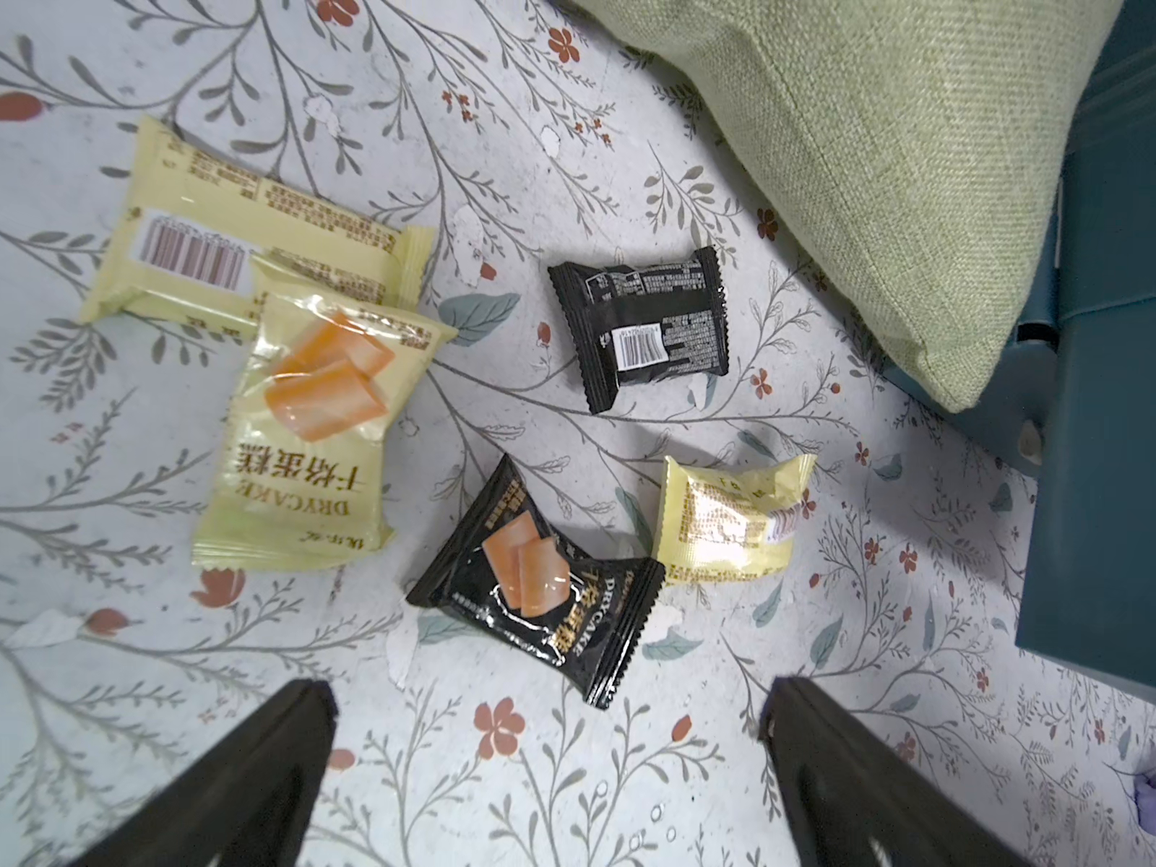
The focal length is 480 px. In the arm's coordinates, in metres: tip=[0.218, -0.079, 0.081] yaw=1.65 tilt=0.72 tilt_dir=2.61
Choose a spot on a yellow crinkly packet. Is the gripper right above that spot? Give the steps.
Yellow crinkly packet: pixel (727, 516)
Going straight down, the gripper lands at: (472, 624)
Gap right in the picture ≈ 0.096 m
Gap up in the picture ≈ 0.029 m
Picture right, in the arm's axes = (cos(yaw), sin(yaw)) = (cos(1.65), sin(1.65)) = (-0.079, 0.997)
Picture up, in the arm's axes = (-sin(yaw), cos(yaw)) = (-0.997, -0.079)
Move = gap right × picture right + gap up × picture up = 0.096 × (-0.079, 0.997) + 0.029 × (-0.997, -0.079) = (-0.036, 0.093) m
New position = tip + move = (0.218, -0.079) + (-0.036, 0.093) = (0.182, 0.014) m
Distance to move = √((-0.036)² + 0.093²) = 0.100 m
Lined up (within 0.02 m)? 0.100 ≥ 0.02, so no
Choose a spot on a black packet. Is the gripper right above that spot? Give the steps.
Black packet: pixel (583, 636)
Going straight down, the gripper lands at: (472, 624)
Gap right in the picture ≈ 0.038 m
Gap up in the picture ≈ -0.007 m
Picture right, in the arm's axes = (cos(yaw), sin(yaw)) = (cos(1.65), sin(1.65)) = (-0.079, 0.997)
Picture up, in the arm's axes = (-sin(yaw), cos(yaw)) = (-0.997, -0.079)
Move = gap right × picture right + gap up × picture up = 0.038 × (-0.079, 0.997) + (-0.007) × (-0.997, -0.079) = (0.004, 0.038) m
New position = tip + move = (0.218, -0.079) + (0.004, 0.038) = (0.222, -0.041) m
Distance to move = √(0.004² + 0.038²) = 0.038 m
Lined up (within 0.02 m)? 0.038 ≥ 0.02, so no
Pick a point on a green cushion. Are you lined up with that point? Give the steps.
Green cushion: pixel (891, 113)
Going straight down, the gripper lands at: (472, 624)
Gap right in the picture ≈ 0.112 m
Gap up in the picture ≈ 0.149 m
Picture right, in the arm's axes = (cos(yaw), sin(yaw)) = (cos(1.65), sin(1.65)) = (-0.079, 0.997)
Picture up, in the arm's axes = (-sin(yaw), cos(yaw)) = (-0.997, -0.079)
Move = gap right × picture right + gap up × picture up = 0.112 × (-0.079, 0.997) + 0.149 × (-0.997, -0.079) = (-0.157, 0.100) m
New position = tip + move = (0.218, -0.079) + (-0.157, 0.100) = (0.061, 0.021) m
Distance to move = √((-0.157)² + 0.100²) = 0.186 m
Lined up (within 0.02 m)? 0.186 ≥ 0.02, so no
